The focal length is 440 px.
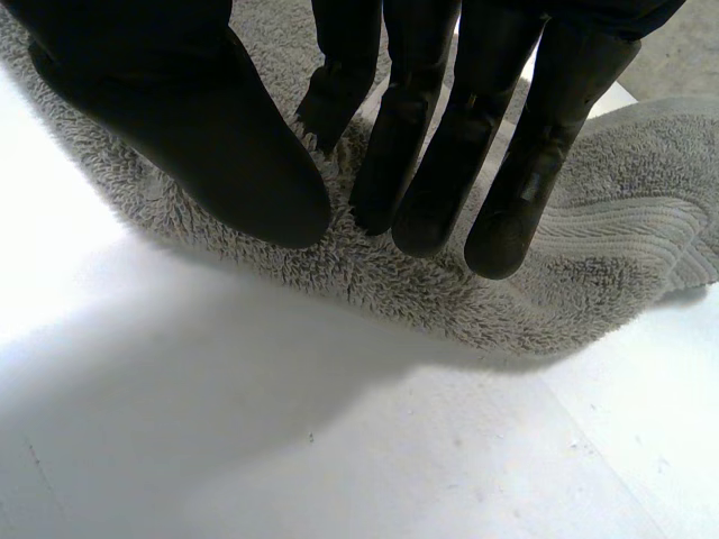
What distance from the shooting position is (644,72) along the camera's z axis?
57.4 cm

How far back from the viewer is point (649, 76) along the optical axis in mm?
570

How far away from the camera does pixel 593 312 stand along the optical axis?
18.2 centimetres
